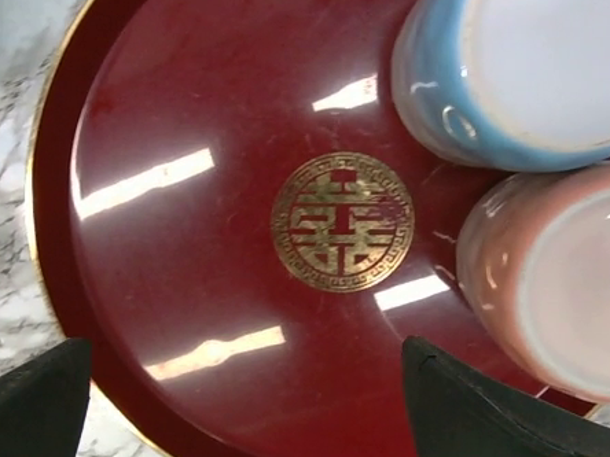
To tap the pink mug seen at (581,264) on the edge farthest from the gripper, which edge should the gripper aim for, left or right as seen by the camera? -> right
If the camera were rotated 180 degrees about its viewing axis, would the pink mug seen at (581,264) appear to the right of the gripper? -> no
